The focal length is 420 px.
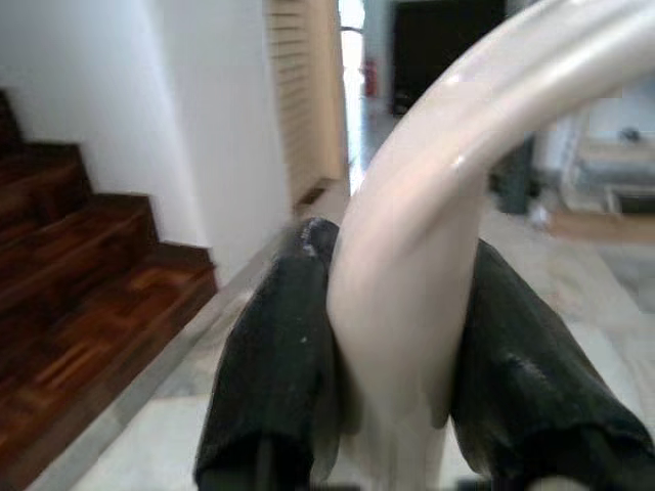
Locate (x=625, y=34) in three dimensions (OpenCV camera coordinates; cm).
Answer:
(4.5, -3.1, 6.3)

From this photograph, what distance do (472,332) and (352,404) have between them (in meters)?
0.021

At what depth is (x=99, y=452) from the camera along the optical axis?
893 millimetres

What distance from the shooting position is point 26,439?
2.580 feet

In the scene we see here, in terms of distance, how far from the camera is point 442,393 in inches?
2.58

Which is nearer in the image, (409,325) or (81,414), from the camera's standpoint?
(409,325)

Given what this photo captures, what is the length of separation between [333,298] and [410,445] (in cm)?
3.1

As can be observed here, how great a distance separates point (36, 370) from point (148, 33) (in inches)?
30.56

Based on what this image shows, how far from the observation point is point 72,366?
0.897 meters

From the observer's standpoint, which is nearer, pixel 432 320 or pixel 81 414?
pixel 432 320

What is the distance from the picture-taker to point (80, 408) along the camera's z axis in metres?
0.848

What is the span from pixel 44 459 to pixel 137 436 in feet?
0.567

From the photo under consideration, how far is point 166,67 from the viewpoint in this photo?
0.963 meters

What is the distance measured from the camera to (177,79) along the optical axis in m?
1.003

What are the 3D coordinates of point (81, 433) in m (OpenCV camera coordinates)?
(-0.505, 0.405, 0.856)

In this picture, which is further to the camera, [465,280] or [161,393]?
[161,393]

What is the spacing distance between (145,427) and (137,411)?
5.0 cm

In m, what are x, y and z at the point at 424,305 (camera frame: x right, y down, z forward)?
(0.013, 0.009, 0.056)

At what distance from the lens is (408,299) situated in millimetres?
56

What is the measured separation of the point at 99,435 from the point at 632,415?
3.478 ft

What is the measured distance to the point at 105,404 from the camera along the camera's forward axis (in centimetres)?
89.5
